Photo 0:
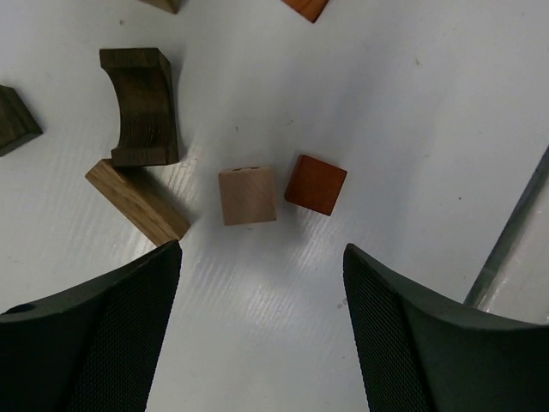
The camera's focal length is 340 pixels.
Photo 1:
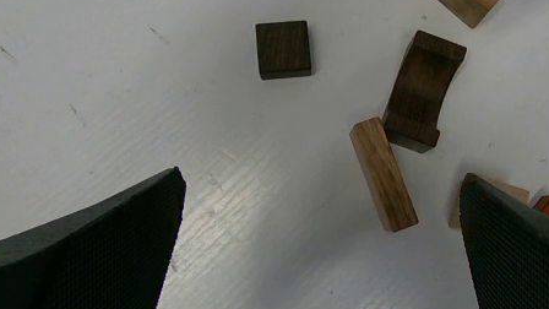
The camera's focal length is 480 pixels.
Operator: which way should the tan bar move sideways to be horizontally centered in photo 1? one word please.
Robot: left
